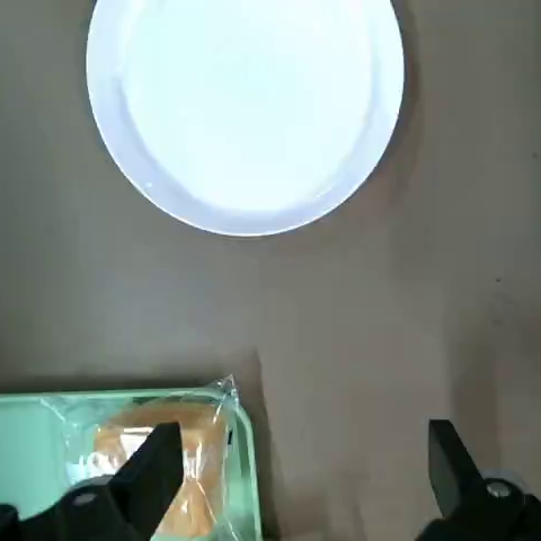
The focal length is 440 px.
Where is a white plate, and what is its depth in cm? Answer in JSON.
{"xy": [247, 113], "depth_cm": 27.1}
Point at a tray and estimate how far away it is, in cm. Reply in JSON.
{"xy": [17, 450], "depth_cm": 31.1}
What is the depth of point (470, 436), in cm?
30.2
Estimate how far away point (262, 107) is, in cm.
27.0
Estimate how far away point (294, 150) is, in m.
0.273
